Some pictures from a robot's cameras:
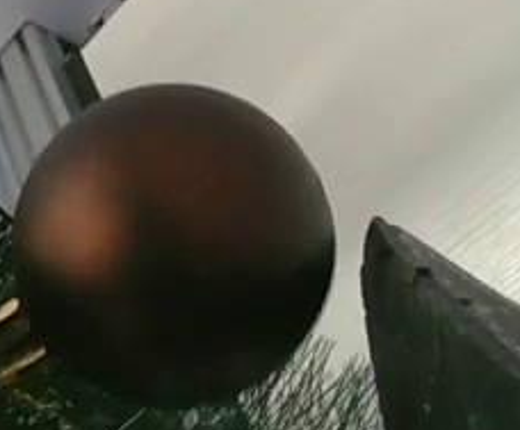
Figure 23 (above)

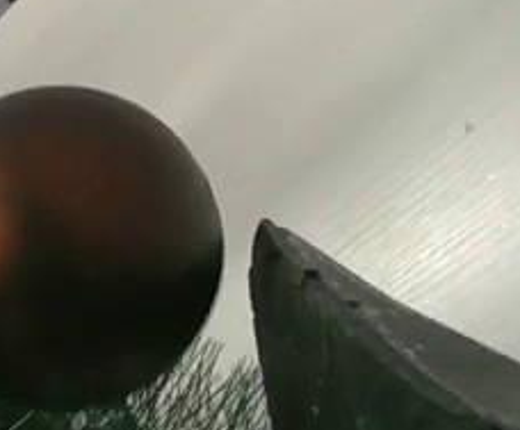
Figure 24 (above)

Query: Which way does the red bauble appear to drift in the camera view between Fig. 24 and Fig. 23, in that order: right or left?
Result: right
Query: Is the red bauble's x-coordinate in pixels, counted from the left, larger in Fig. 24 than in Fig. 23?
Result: no
